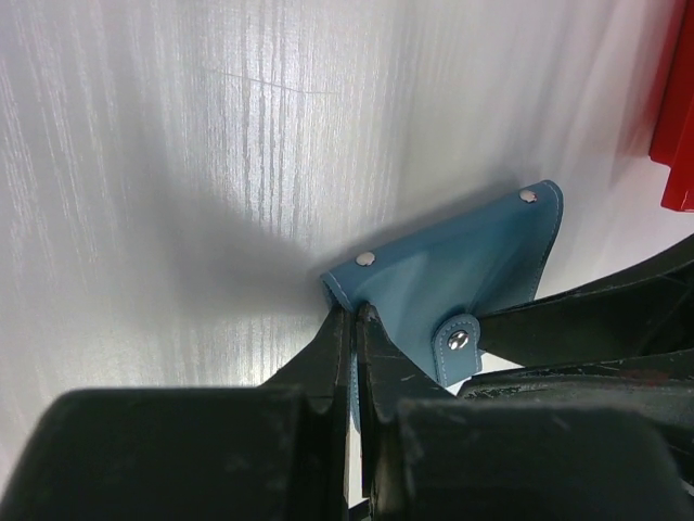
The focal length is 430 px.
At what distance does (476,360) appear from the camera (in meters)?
0.186

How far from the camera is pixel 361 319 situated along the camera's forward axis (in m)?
0.126

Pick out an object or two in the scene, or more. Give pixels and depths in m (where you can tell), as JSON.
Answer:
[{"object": "card holder", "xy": [455, 266], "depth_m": 0.157}, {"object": "red bin", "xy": [678, 121]}]

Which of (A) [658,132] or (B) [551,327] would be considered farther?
(A) [658,132]

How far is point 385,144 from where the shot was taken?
0.430 ft

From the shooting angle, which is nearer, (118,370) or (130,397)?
(130,397)

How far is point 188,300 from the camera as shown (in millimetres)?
118

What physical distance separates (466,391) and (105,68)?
0.466ft

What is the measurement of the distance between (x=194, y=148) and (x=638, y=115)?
0.694 ft

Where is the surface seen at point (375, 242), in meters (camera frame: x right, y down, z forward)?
(0.008, -0.006, 0.148)

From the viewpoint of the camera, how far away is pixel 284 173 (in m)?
0.117

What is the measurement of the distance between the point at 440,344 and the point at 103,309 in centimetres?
11.9

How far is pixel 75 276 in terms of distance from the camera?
0.325 feet

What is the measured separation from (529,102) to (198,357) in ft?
0.484

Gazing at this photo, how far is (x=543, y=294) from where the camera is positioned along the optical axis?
0.773 ft

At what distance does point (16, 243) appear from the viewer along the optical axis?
0.295 ft

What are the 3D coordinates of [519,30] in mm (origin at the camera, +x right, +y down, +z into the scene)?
(56, -77, 140)

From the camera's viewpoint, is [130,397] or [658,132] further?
[658,132]
